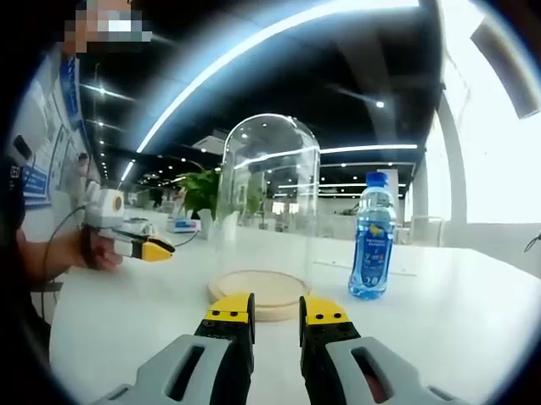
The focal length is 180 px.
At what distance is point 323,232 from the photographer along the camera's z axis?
3.953 feet

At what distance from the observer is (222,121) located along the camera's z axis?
3456 millimetres

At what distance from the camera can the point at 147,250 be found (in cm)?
22.4

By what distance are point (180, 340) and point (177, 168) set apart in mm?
5746

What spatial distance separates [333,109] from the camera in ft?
9.276

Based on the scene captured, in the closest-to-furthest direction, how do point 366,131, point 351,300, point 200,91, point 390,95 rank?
point 351,300 < point 390,95 < point 200,91 < point 366,131

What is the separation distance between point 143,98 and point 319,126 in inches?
141.78

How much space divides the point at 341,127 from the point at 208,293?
12.564 ft

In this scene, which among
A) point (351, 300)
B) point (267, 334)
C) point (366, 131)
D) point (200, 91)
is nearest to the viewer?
point (267, 334)

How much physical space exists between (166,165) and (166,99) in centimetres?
273.5

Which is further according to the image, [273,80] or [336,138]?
[336,138]

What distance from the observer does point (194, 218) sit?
872mm

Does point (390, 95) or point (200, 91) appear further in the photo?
point (200, 91)

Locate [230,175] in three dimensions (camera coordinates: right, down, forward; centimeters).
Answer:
(-5.6, -3.9, 24.8)

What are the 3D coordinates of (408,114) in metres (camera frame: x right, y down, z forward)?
(2.611, -1.728, 2.363)

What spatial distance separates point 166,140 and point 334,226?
15.178 feet

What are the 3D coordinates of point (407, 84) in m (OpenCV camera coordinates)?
(2.140, -1.922, 1.758)

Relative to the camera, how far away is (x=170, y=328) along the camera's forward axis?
0.427 ft

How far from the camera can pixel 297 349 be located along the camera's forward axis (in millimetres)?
125

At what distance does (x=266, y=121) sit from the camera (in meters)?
0.243

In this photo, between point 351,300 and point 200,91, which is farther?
point 200,91

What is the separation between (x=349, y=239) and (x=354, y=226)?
9.2 cm

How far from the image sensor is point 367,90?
218.4 cm
